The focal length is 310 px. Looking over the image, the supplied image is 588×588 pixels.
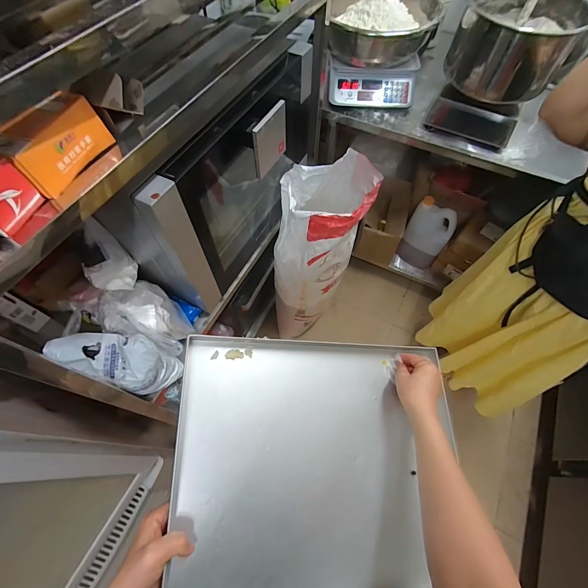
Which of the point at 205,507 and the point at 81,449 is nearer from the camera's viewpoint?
the point at 205,507

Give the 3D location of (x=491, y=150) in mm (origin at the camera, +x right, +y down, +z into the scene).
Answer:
(613, -446, 960)

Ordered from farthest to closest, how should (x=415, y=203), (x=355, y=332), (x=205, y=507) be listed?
(x=355, y=332) > (x=415, y=203) > (x=205, y=507)

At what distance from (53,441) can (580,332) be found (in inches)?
45.60

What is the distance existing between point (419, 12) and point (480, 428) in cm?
156.7

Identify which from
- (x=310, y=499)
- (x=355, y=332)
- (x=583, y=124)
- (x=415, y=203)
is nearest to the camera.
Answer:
(x=310, y=499)

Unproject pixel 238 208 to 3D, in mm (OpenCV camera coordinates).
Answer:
(-166, -256, 933)

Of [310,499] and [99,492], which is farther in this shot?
[99,492]

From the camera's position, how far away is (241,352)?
1.590 feet

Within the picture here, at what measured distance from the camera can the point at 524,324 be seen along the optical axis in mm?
813

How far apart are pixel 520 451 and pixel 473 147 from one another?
47.90 inches

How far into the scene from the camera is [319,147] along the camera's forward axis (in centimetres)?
113.0

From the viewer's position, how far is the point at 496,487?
124.7cm

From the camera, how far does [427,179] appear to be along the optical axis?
4.399 ft

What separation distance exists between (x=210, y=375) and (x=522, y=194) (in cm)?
123.9

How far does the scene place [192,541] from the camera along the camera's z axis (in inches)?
15.11

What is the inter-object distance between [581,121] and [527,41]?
0.32m

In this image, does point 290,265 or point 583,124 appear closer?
point 583,124

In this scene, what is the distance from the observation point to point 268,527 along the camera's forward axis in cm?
41.7

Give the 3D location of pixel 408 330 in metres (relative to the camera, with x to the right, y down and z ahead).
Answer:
(0.586, 0.189, 1.594)

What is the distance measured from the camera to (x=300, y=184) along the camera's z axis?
1019 millimetres

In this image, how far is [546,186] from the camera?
1007 mm

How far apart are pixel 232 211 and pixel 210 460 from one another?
2.297ft
